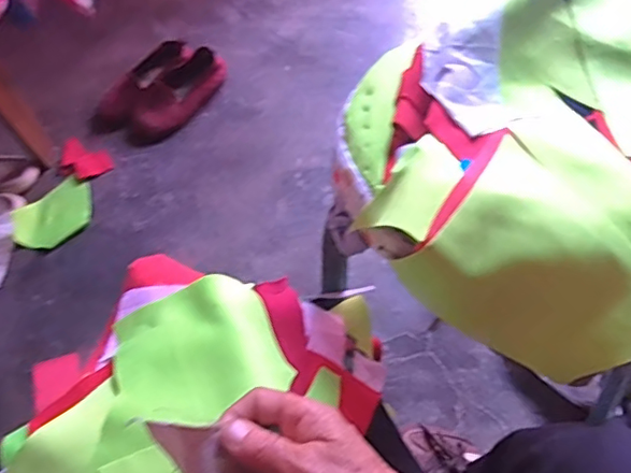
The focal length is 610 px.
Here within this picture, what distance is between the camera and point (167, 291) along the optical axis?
0.551 m

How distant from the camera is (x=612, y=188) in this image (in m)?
0.437

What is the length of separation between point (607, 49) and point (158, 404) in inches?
18.06

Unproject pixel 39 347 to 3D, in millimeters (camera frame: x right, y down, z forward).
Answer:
(-390, 157, 856)

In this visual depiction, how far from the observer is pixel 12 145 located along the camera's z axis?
112.3cm

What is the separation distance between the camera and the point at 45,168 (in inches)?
40.85

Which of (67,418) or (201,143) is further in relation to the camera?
(201,143)

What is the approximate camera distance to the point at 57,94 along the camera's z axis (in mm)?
1153

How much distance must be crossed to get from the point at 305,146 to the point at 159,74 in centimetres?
29.8

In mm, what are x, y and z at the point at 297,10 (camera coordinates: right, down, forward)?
(-37, -457, 1227)

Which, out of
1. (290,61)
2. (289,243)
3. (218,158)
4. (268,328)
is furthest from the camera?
(290,61)

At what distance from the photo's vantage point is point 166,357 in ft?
1.588

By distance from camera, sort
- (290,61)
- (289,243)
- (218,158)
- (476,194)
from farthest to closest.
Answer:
(290,61) > (218,158) > (289,243) > (476,194)

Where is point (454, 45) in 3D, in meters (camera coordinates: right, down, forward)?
(0.115, -0.159, 0.505)

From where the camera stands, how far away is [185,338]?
19.50 inches

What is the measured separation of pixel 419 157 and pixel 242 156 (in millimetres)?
616

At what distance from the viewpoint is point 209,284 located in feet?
1.744

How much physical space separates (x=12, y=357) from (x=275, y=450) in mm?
674

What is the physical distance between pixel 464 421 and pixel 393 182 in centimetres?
43.9

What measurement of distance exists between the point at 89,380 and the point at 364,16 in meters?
0.950

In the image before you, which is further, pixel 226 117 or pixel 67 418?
pixel 226 117

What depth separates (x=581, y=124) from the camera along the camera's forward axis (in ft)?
1.570

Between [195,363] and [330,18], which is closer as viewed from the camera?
[195,363]
